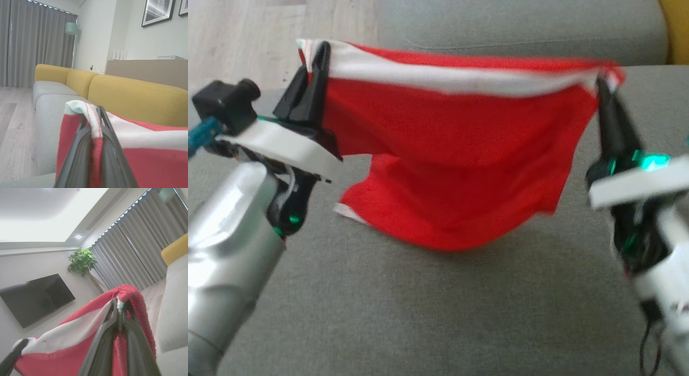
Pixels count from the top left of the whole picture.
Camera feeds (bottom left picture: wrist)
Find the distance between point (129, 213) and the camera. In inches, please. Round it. approximately 133 inches
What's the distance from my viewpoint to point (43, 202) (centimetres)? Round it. approximately 263 centimetres
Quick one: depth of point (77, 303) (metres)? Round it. approximately 3.08 metres
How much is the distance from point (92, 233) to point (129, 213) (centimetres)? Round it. approximately 120 centimetres
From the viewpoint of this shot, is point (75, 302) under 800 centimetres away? yes
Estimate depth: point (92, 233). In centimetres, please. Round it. approximately 400 centimetres
